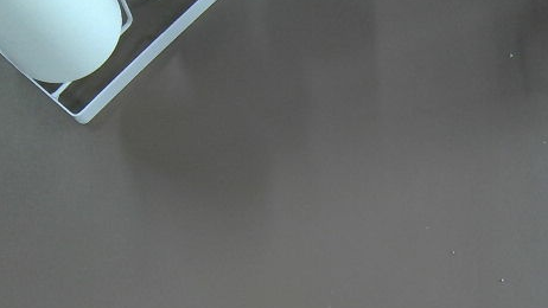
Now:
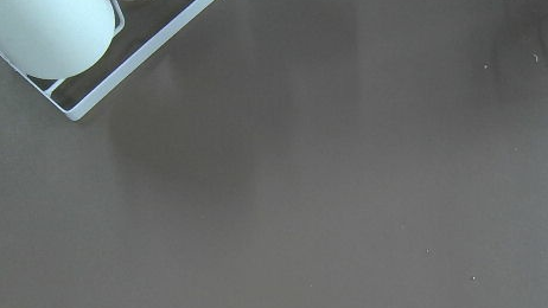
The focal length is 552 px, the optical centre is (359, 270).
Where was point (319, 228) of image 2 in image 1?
[339, 230]
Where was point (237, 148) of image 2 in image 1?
[252, 148]
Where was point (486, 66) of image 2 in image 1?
[512, 55]
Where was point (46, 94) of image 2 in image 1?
[54, 97]
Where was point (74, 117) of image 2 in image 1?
[82, 120]
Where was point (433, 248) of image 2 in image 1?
[459, 249]
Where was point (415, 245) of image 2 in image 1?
[440, 247]
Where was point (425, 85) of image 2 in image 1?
[447, 77]
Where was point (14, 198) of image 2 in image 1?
[24, 206]
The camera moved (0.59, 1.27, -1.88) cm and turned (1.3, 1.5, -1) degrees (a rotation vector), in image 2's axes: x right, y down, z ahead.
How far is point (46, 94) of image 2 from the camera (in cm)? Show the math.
Match in image 1: (54, 97)
Lens distortion: small
With the camera's turn undone = (54, 97) rotated by (-1.3, -1.5, 1) degrees = (40, 103)
Parallax in y = 103 − 94 = 9 px, too small to triangulate
Depth by eye ≈ 42.6 cm
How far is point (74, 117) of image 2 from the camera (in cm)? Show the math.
Match in image 1: (82, 120)
Lens distortion: small
With the camera's turn undone = (82, 120) rotated by (-1.3, -1.5, 1) degrees = (68, 126)
Parallax in y = 126 − 117 = 9 px, too small to triangulate
Depth by eye ≈ 43.0 cm
